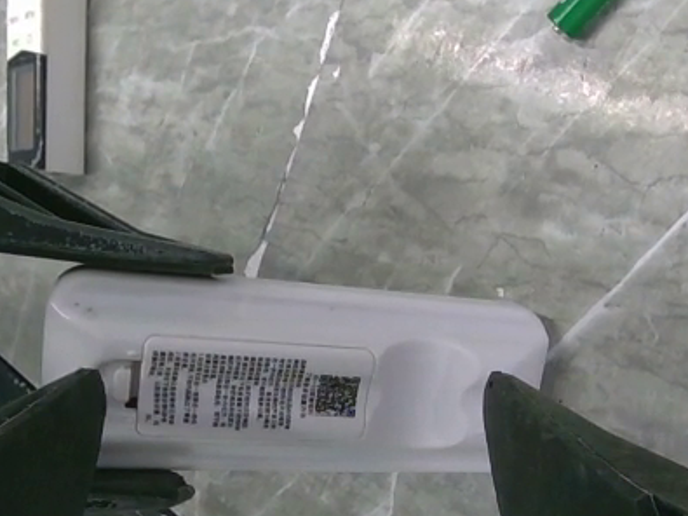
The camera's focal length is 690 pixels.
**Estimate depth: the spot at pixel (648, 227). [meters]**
around 0.186 meters

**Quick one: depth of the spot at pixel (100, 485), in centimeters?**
around 15.1 centimeters

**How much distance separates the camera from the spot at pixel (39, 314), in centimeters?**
around 34.4 centimeters

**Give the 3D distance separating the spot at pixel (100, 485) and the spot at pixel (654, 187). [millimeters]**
around 159 millimeters

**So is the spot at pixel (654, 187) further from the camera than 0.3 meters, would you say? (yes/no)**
no

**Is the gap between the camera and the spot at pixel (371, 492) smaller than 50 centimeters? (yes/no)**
yes

